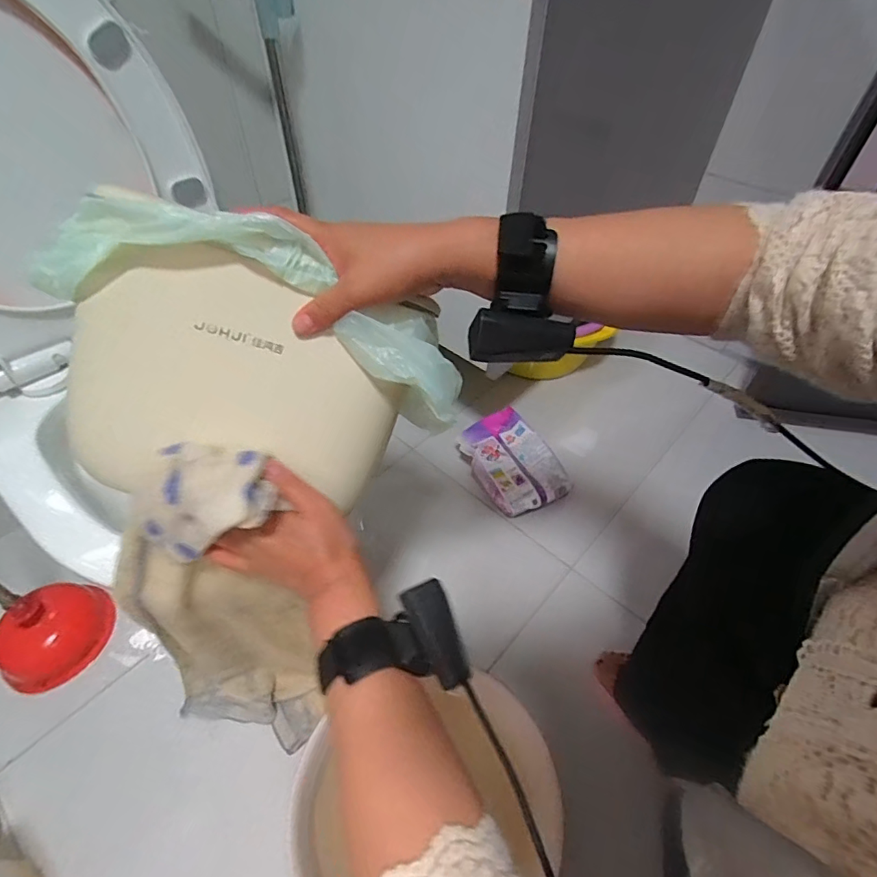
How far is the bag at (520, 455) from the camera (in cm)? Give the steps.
Opposite edges: (481, 418), (542, 507)
Real span ~ 21.6 cm
Span in the image = sqrt((542 - 481)**2 + (507 - 418)**2) = 108 px
Focal length ~ 490 px
Distance = focal length * real span / span in the image = 490 * 21.6 / 108 = 98.0 cm
